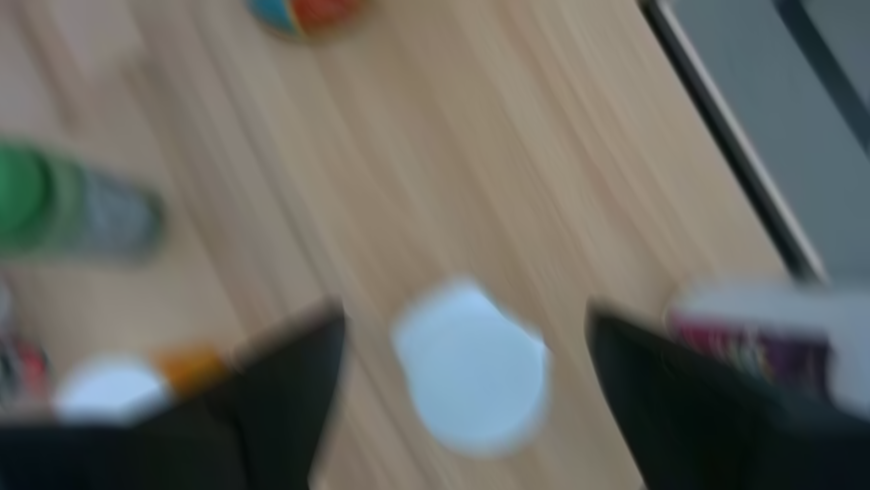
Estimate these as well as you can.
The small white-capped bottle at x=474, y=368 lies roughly 0.019 metres from the fingertips.
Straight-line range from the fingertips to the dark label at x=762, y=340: 0.107 metres.
